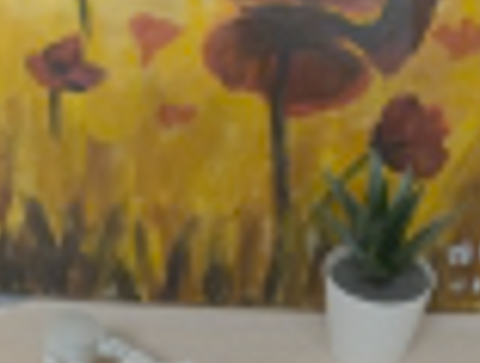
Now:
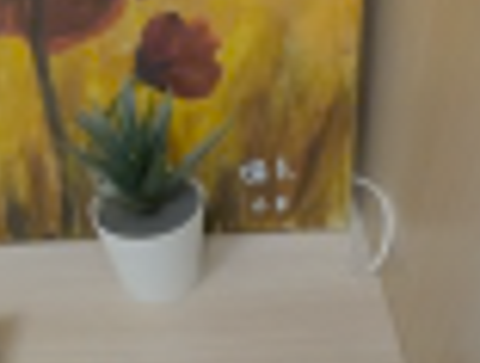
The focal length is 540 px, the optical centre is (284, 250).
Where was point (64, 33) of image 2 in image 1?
[306, 99]
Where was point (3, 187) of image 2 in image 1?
[208, 246]
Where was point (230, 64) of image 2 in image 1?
[456, 151]
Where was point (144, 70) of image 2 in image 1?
[380, 146]
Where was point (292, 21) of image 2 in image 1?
out of view
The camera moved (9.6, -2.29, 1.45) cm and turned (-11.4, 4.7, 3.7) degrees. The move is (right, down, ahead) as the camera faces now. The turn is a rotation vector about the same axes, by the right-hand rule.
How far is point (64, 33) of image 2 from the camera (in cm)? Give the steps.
In image 1: (306, 99)
Lens distortion: too large to triangulate
Depth ≈ 24.5 cm
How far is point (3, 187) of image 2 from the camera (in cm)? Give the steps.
In image 1: (208, 246)
Lens distortion: too large to triangulate
Depth ≈ 29.0 cm
